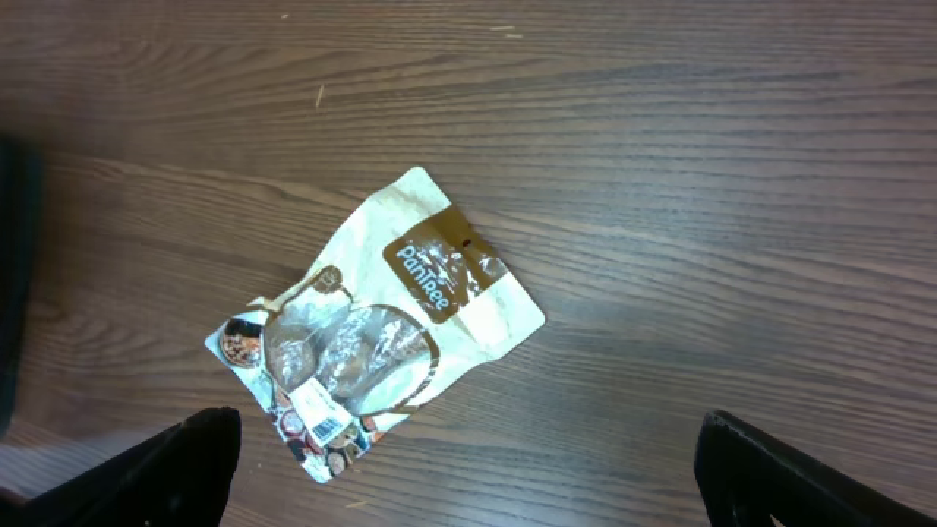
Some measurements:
### camera fixed. does the white barcode label at x=327, y=417 move left or right to get centred horizontally?
a: right
b: left
a: right

### Compared with 8 centimetres, is the pasta packet at x=407, y=308 wider?
a: Yes
b: No
a: Yes

### How far should the pasta packet at x=407, y=308 move left/right, up/down and forward/back, in the camera's frame, to reach where the white barcode label at x=327, y=417 is?
a: right: 6.5 centimetres, down: 8.7 centimetres and forward: 2.0 centimetres
b: left: 6.5 centimetres, up: 8.7 centimetres and forward: 2.0 centimetres
c: left: 6.5 centimetres, down: 8.7 centimetres and forward: 2.0 centimetres
d: right: 6.5 centimetres, up: 8.7 centimetres and forward: 2.0 centimetres
c: left: 6.5 centimetres, down: 8.7 centimetres and forward: 2.0 centimetres

